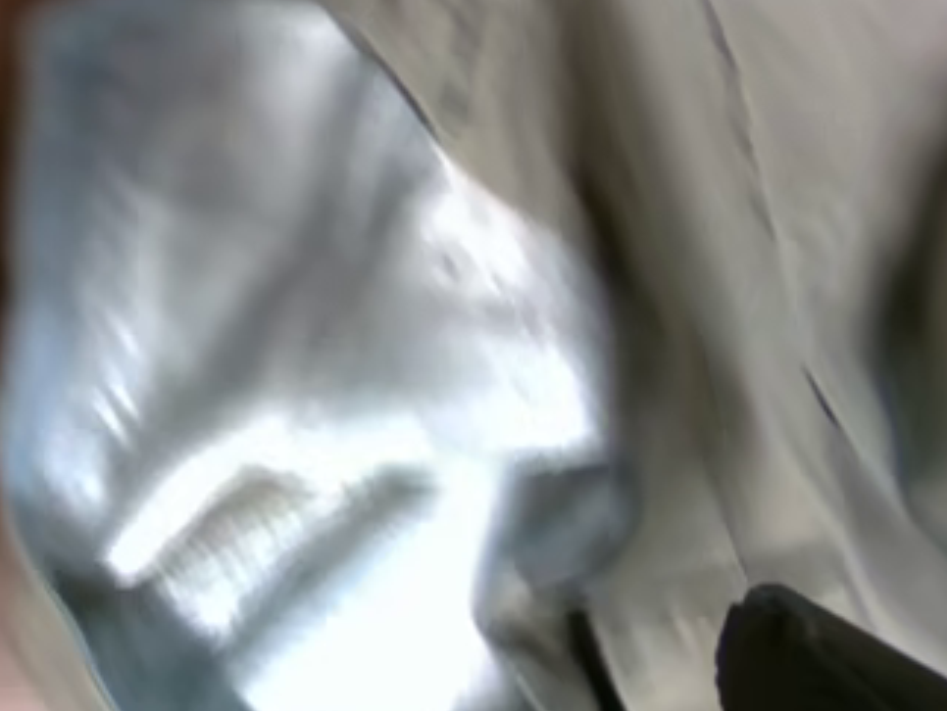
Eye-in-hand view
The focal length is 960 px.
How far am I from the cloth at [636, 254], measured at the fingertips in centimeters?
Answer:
~20.1 centimeters
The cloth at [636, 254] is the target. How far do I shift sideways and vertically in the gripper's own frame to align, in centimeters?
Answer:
right by 8.6 centimeters, down by 3.4 centimeters
